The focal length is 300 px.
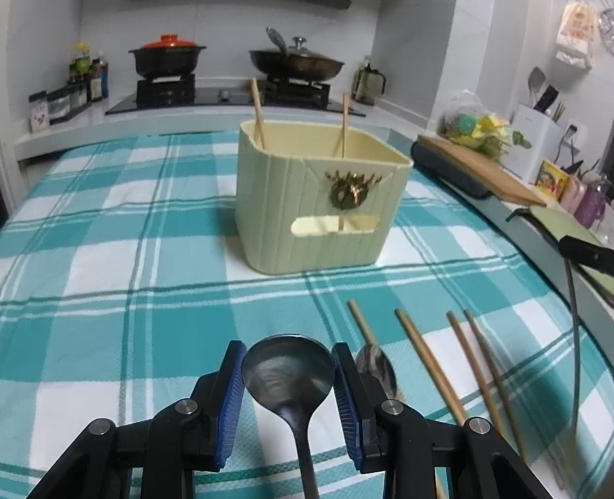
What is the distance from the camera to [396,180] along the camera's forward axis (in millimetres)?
274

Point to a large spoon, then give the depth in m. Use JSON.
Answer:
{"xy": [288, 376], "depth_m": 0.103}

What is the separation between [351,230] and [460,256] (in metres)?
0.206

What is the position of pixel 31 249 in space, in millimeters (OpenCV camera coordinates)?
(-341, -10, 250)

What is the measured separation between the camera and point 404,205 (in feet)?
1.608

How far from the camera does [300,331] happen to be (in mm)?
244

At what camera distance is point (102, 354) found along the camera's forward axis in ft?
0.602

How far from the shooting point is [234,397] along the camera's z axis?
94mm

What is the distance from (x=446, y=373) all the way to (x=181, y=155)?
21.63 inches

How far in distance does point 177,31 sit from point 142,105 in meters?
0.513

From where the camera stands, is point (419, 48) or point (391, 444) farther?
point (419, 48)

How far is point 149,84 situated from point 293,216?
2.583 feet

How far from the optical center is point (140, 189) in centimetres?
39.3

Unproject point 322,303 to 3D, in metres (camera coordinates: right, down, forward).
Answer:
(0.014, 0.051, 0.275)

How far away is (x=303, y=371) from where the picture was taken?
0.104 metres

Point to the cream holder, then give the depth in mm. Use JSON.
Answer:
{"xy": [318, 207], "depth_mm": 262}

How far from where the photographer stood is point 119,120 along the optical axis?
542 mm

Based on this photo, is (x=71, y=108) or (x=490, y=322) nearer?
(x=490, y=322)

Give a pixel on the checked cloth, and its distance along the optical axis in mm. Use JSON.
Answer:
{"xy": [98, 293], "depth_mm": 230}

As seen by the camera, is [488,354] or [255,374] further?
[488,354]
